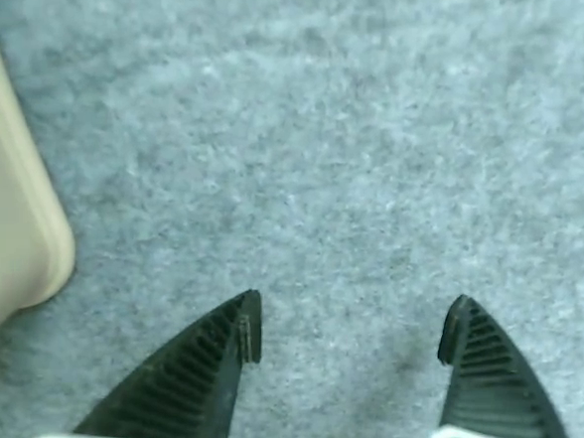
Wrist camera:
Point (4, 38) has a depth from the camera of 10.4 cm.
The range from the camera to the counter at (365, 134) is 11.3 cm.
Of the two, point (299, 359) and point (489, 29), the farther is point (299, 359).
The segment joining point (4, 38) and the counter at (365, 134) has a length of 8.7 cm.
